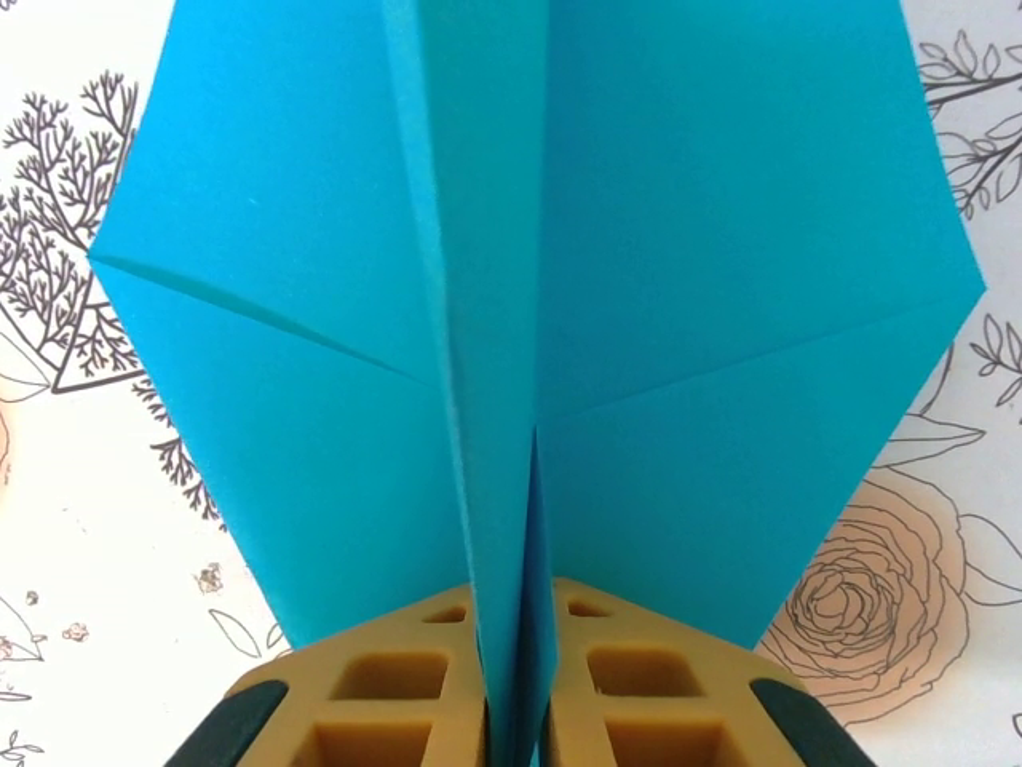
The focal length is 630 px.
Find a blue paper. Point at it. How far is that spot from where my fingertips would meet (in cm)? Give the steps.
Where the fingertips would meet: pixel (516, 611), depth ≈ 9.4 cm
Blue paper: pixel (626, 232), depth ≈ 8.0 cm
Forward = object depth - fingertip depth = 8.0 - 9.4 = -1.4 cm
Right of the fingertips ≈ 1.4 cm
Down from the fingertips ≈ -5.3 cm
Straight-line distance = sqrt(forward^2 + right^2 + down^2) = sqrt((-1.4)^2 + 1.4^2 + (-5.3)^2) = 5.7 cm
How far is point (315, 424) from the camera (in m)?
0.085
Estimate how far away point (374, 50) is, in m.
0.081
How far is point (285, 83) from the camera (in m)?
0.081
